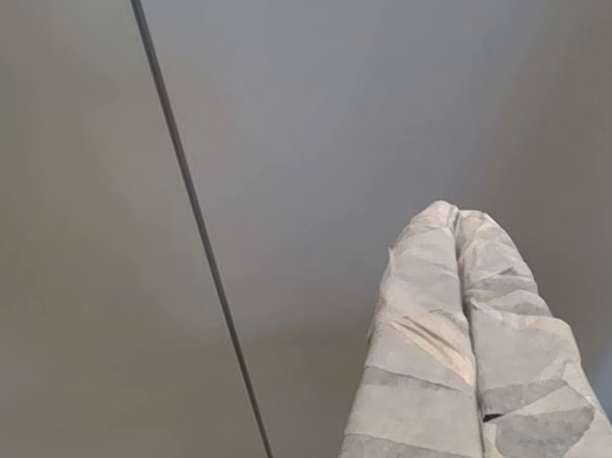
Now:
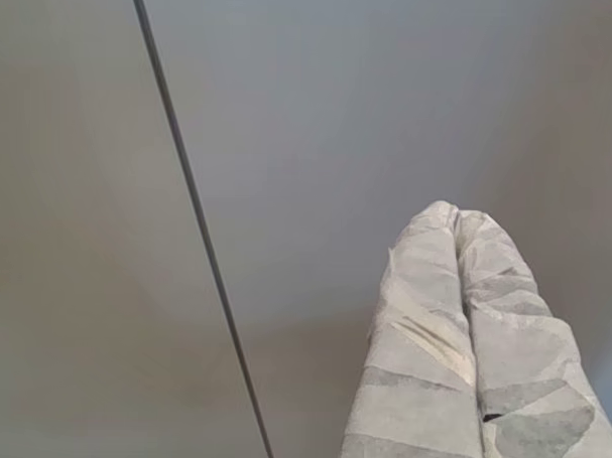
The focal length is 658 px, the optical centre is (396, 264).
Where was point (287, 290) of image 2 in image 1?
[274, 218]
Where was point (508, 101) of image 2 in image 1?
out of view
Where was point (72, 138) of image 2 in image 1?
[17, 13]
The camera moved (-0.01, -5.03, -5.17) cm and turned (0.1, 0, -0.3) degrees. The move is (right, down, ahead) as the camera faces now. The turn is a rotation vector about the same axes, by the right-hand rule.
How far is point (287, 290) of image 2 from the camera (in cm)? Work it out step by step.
In image 1: (274, 218)
Lens distortion: small
Corrected for the turn = (274, 218) rotated by (-0.1, 0, 0.3) degrees = (274, 219)
Shift in y = 219 - 290 = -71 px
Pixels from centre = 219 - 264 = -45 px
Depth = (focal length * move down - pixels from centre * move ahead) / shift = (658 * (-5.03) - (-45) * (-5.17)) / (-71) = (-3309.74 - 232.65) / (-71) = -3542.39 / (-71) = 49.9 cm
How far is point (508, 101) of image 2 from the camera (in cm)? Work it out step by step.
In image 1: out of view, so can't triangulate
Depth ≈ 42.7 cm
